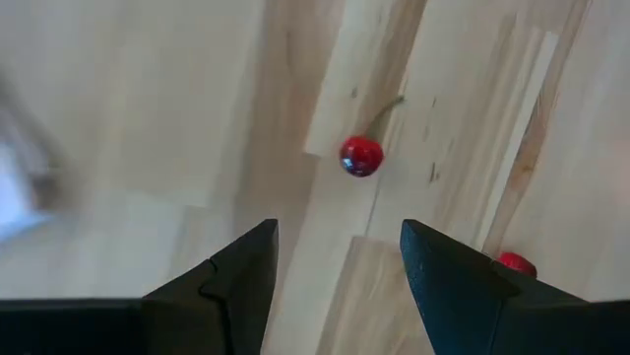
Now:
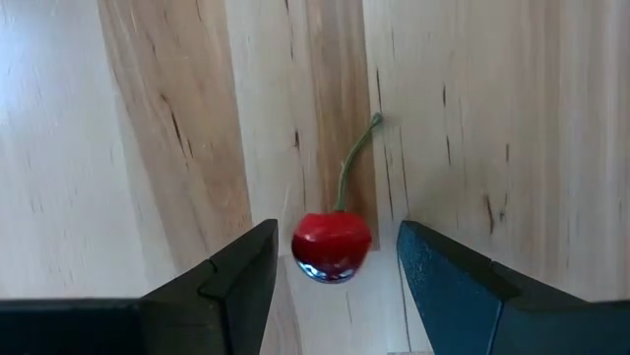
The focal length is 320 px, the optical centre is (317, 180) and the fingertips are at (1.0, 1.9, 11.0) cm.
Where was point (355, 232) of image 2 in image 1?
[373, 149]
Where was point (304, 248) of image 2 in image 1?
[346, 152]
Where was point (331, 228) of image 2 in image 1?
[363, 143]
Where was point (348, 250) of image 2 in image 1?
[370, 159]
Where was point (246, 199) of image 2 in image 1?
[314, 116]
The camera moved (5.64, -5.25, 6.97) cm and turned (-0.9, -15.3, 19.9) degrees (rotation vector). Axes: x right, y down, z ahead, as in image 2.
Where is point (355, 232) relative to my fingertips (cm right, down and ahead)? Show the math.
Same point in image 1: (373, 149)
Lens distortion: small
With the camera's turn undone = (373, 149) rotated by (0.9, 15.3, -19.9) degrees = (449, 107)
Disparity in y = 107 - 232 = -125 px
Pixels from centre = 107 - 180 = -73 px
Depth = (focal length · move down - pixels from centre · move ahead) / disparity = (320 · (-5.25) - (-73) · 6.97) / (-125) = (-1680 - (-508.81)) / (-125) = -1171.19 / (-125) = 9.4 cm
Right of the camera = (x - centre x) · depth / focal length = (355 - 317) · 9.4 / 320 = 1.1 cm
Down from the camera = (y - centre y) · depth / focal length = (232 - 180) · 9.4 / 320 = 1.5 cm
From the fingertips = (right, down, depth) - fingertips = (1.1, 1.5, 9.4) - (1.0, 1.9, 11.0) = (0.1, -0.4, -1.6) cm
Between the fingers? yes
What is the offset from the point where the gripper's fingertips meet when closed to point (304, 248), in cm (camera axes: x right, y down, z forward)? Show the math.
Same point in image 1: (346, 152)
Lens distortion: small
With the camera's turn undone = (346, 152) rotated by (0.9, 15.3, -19.9) degrees = (422, 121)
Disparity in y = 121 - 248 = -127 px
Pixels from centre = 121 - 180 = -59 px
Depth = (focal length · move down - pixels from centre · move ahead) / disparity = (320 · (-5.25) - (-59) · 6.97) / (-127) = (-1680 - (-411.23)) / (-127) = -1268.77 / (-127) = 10.0 cm
Right of the camera = (x - centre x) · depth / focal length = (304 - 317) · 10.0 / 320 = -0.4 cm
Down from the camera = (y - centre y) · depth / focal length = (248 - 180) · 10.0 / 320 = 2.1 cm
From the fingertips = (right, down, depth) - fingertips = (-0.4, 2.1, 10.0) - (1.0, 1.9, 11.0) = (-1.4, 0.2, -1.0) cm
Between the fingers? yes
